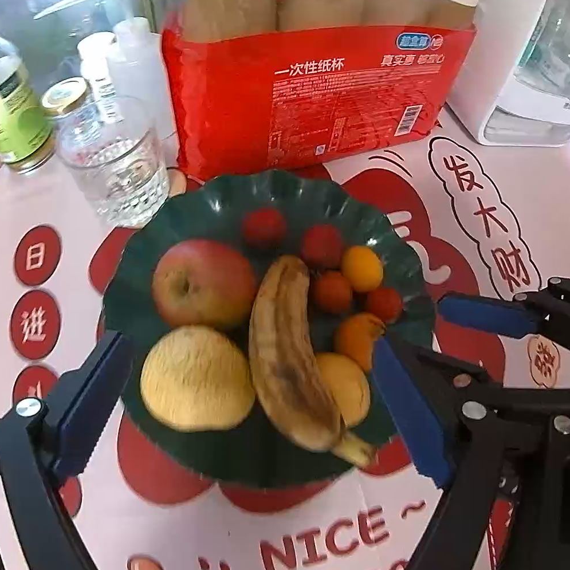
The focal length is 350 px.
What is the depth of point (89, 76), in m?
0.304
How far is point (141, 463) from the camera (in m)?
0.204
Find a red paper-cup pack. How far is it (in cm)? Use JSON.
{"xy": [317, 84], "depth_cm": 23.1}
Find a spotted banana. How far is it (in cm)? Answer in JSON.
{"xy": [286, 358], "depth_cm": 16.9}
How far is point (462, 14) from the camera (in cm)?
21.0
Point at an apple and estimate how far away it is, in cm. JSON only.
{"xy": [203, 282], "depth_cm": 20.6}
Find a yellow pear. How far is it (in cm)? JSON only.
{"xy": [195, 377], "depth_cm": 16.6}
